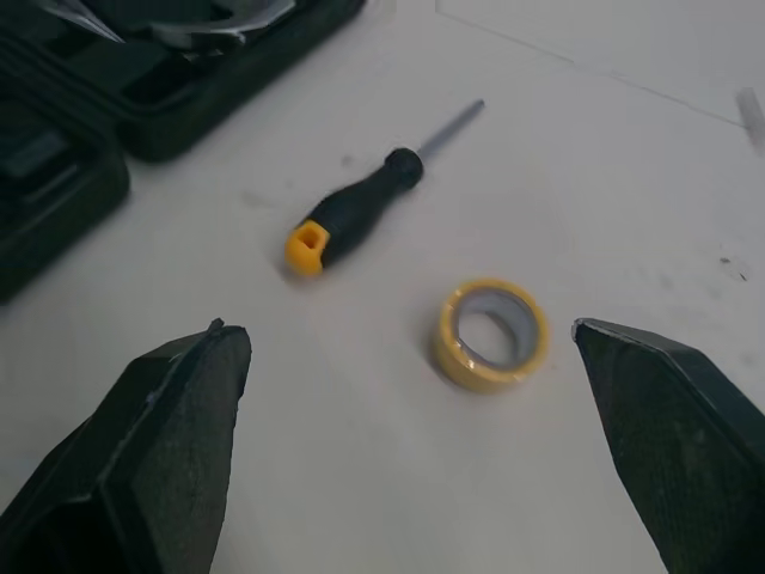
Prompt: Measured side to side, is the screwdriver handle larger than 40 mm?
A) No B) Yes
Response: A) No

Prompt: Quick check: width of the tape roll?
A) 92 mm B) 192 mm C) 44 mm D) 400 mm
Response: C) 44 mm

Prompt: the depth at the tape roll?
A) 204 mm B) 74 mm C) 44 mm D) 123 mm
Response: A) 204 mm

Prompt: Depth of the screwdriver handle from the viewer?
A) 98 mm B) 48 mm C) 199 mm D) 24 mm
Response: C) 199 mm

